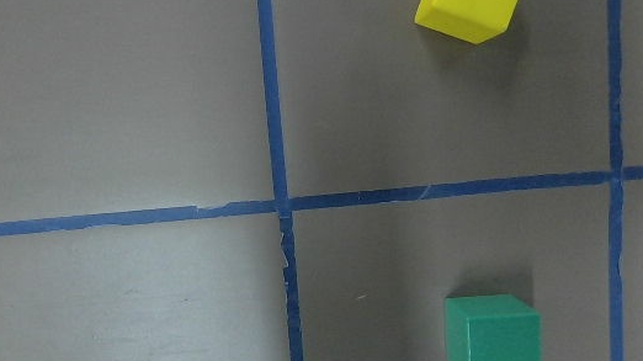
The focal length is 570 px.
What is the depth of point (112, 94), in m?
0.41
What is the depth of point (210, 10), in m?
0.40
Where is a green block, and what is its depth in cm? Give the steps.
Location: (494, 338)
Edges: (446, 342), (539, 339)
Apparent span = √((539 - 446)² + (342 - 339)²) = 93 px
Physical span ≈ 6.2 cm
Distance from the camera = focal length × physical span / apparent span = 570 × 6.2 / 93 = 38.0 cm
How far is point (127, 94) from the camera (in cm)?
40.6
